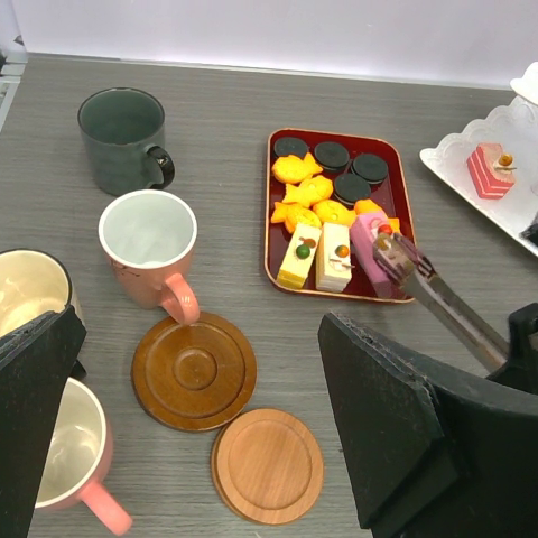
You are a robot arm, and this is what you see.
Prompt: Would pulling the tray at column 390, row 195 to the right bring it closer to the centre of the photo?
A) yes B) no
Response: B)

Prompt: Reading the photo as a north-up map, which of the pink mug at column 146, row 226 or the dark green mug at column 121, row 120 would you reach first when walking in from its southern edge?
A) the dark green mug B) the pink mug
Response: B)

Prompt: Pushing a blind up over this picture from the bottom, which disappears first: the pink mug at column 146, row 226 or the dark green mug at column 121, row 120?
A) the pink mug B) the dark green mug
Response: A)

